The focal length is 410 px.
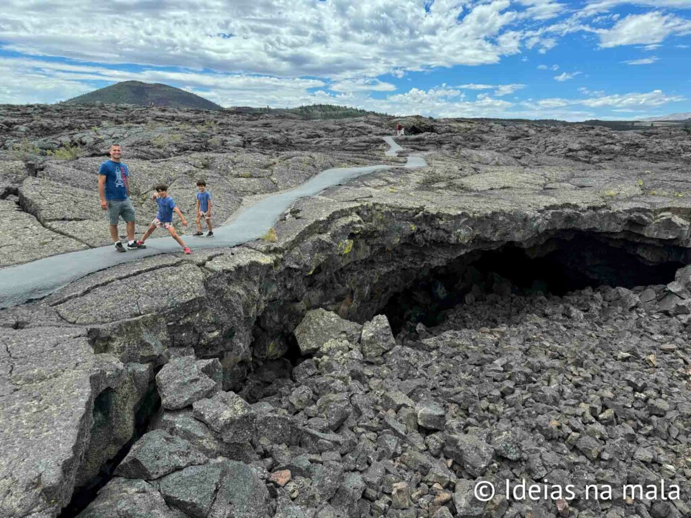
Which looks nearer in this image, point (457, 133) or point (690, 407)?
point (690, 407)

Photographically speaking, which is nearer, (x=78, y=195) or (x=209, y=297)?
(x=209, y=297)

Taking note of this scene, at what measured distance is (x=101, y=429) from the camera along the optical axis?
19.3ft

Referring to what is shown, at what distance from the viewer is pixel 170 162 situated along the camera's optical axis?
723 inches

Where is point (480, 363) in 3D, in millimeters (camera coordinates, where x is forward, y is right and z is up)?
(11906, 3907, -3011)

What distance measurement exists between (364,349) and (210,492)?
6.35 meters

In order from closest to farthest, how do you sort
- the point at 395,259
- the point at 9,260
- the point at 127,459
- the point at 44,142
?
the point at 127,459 → the point at 9,260 → the point at 395,259 → the point at 44,142

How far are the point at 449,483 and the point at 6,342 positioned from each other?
7511mm

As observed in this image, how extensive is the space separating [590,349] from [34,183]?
1785cm

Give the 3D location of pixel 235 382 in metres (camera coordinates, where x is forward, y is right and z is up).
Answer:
(10.09, -2.68, -3.01)

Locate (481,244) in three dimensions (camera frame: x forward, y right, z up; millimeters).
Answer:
(15641, 5159, 550)

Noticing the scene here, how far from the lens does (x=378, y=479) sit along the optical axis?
716cm

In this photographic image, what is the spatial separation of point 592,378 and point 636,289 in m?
7.70

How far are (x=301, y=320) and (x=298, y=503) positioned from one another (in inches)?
254

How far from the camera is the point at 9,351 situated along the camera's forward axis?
5.85 meters

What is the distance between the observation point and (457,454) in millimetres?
7969

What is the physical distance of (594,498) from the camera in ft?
25.1

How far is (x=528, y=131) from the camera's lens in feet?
137

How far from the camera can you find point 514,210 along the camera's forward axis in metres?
14.9

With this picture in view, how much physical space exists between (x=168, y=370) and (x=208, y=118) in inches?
1685

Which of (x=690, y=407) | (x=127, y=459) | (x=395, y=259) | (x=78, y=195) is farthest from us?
(x=395, y=259)

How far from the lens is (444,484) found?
730 cm

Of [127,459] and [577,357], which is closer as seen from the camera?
[127,459]
